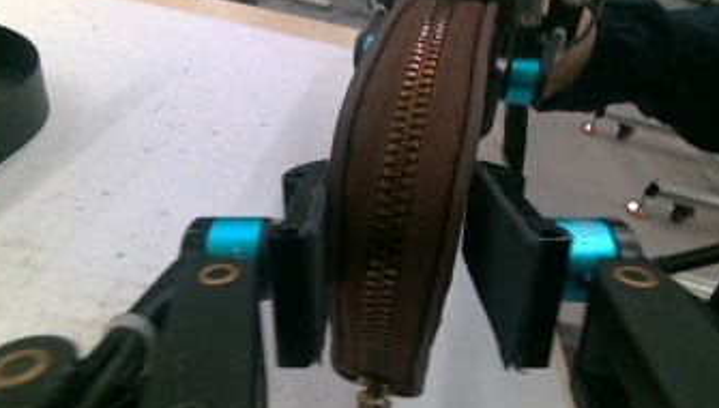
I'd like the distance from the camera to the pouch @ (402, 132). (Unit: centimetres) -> 9.3 centimetres, roughly.
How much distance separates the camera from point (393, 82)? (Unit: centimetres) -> About 9.6 centimetres from the camera.
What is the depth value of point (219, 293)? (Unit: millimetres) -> Point (219, 293) sits about 71 millimetres away.
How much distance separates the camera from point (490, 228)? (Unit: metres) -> 0.096 metres or so.
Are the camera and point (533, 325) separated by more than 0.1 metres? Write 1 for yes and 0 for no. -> 0
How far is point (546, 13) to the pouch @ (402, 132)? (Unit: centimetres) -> About 12.2 centimetres apart.
